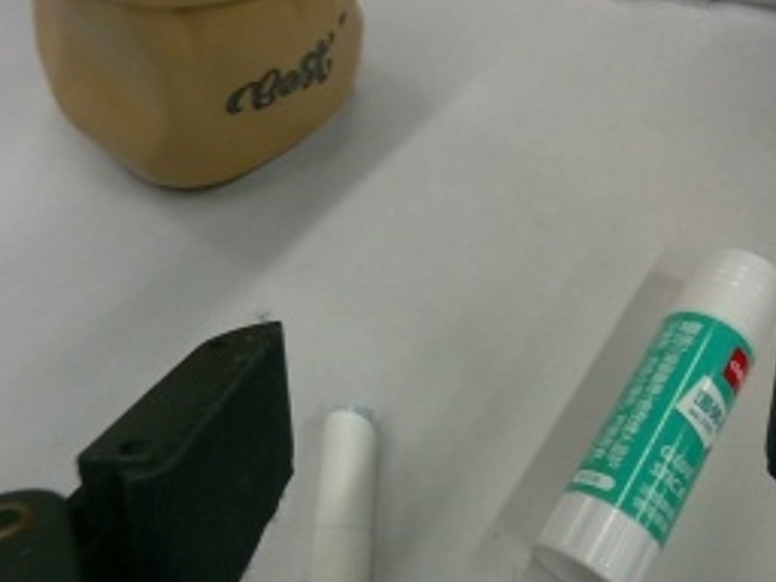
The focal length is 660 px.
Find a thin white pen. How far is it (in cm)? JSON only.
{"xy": [341, 541], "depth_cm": 14.4}
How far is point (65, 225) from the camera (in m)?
0.175
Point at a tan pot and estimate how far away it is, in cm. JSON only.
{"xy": [192, 53], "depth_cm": 14.4}
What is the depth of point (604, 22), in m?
0.248
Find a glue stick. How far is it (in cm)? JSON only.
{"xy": [662, 428], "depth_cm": 15.1}
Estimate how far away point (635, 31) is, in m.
0.248
